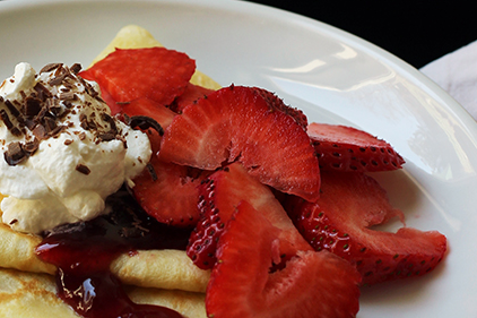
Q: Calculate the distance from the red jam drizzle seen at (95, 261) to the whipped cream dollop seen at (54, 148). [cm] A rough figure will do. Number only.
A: 3
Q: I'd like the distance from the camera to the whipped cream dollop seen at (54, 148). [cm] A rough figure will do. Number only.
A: 43
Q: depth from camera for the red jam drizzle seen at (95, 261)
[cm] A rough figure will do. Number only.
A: 43
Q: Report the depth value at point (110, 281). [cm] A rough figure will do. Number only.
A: 43
